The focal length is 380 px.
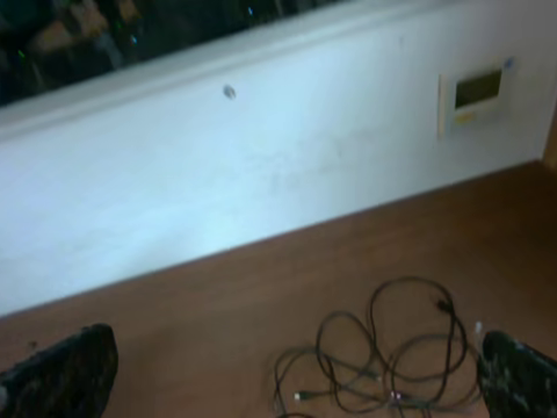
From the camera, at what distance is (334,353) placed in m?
0.594

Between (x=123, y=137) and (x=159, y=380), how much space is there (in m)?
0.406

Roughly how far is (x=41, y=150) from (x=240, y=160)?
31.6 centimetres

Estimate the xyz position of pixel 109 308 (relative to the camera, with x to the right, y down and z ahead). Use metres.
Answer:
(-0.342, 0.202, 0.784)

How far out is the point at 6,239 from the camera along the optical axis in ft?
2.370

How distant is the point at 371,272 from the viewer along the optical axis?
0.683 m

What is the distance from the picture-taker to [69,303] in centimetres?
82.3

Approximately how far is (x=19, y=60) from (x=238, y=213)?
1.366ft

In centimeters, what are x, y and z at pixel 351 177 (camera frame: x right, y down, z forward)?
(14.3, -6.3, 73.3)

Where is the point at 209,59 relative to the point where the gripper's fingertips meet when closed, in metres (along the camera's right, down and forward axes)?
(-0.106, -0.254, 0.463)

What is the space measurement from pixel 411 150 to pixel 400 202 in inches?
4.91

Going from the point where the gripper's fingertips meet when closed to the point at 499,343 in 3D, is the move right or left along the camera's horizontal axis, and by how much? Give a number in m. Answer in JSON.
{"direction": "right", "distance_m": 0.045}

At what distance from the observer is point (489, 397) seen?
8.6cm

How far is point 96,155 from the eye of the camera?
0.635 meters

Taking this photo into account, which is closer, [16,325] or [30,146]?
[30,146]

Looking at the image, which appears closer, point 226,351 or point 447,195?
point 226,351

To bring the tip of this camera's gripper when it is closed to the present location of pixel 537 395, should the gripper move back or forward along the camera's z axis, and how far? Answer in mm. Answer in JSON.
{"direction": "back", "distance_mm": 25}

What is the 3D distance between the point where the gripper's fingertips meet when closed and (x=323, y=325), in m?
0.567

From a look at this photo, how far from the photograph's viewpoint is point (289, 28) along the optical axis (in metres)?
0.554

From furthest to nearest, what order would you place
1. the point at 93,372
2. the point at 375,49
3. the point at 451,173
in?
1. the point at 451,173
2. the point at 375,49
3. the point at 93,372

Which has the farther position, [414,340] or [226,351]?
[226,351]

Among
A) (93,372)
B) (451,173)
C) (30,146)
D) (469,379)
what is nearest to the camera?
(93,372)

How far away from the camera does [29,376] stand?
6.8cm

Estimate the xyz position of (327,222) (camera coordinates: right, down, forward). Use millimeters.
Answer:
(106, 28, 798)

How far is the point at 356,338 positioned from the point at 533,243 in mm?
358

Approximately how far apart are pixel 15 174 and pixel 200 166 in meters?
0.297

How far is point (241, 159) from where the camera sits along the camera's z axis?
67.7 centimetres
